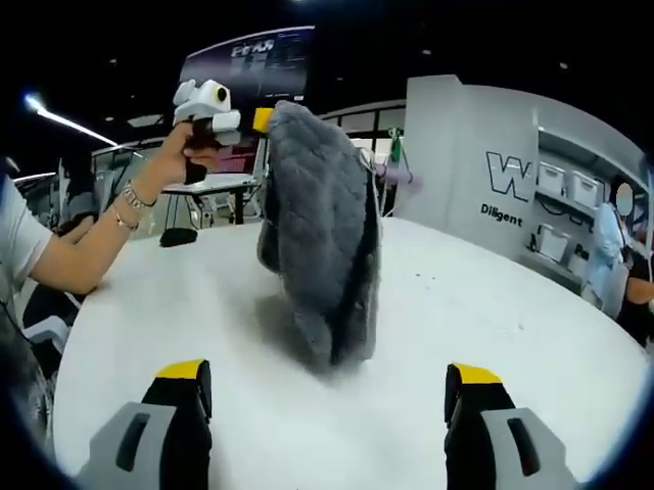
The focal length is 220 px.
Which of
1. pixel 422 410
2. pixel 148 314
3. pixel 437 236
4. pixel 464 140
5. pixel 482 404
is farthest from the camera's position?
pixel 464 140

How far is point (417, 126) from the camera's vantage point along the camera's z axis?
2.167 m

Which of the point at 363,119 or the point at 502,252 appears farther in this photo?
the point at 363,119

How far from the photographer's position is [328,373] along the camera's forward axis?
0.586 ft

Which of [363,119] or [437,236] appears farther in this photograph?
[363,119]

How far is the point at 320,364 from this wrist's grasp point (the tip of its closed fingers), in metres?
0.075

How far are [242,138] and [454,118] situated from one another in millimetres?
2778

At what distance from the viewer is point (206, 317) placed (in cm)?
22.2

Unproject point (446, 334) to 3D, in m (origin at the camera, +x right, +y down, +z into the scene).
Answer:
(0.153, 0.095, 0.242)

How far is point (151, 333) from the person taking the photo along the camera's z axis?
0.171 m

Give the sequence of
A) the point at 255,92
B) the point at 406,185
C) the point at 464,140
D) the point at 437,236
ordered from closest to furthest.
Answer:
1. the point at 255,92
2. the point at 437,236
3. the point at 464,140
4. the point at 406,185

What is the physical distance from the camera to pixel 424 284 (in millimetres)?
383

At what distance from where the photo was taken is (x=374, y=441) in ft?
0.376

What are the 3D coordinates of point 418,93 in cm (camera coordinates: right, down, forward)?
(116.7, -220.3, 199.3)

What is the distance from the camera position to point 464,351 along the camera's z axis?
0.686ft

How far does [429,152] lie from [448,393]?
9.108 ft

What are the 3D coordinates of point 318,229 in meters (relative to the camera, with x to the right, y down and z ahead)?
(-0.007, -0.022, 0.146)

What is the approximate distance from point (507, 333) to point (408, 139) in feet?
9.056

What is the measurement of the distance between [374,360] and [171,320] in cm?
23.6

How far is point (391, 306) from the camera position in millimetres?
300

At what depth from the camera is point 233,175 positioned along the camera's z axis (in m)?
0.688

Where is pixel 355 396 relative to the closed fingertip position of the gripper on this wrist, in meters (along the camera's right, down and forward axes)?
(0.011, 0.058, 0.028)

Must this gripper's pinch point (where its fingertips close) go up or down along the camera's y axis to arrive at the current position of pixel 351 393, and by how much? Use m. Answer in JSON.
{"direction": "down", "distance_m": 0.056}

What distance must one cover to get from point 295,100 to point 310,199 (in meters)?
0.635

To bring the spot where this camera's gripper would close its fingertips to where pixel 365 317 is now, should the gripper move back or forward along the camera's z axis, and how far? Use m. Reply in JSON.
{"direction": "forward", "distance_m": 0.028}

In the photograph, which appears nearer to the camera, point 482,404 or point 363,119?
point 482,404

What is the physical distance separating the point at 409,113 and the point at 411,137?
0.355 metres
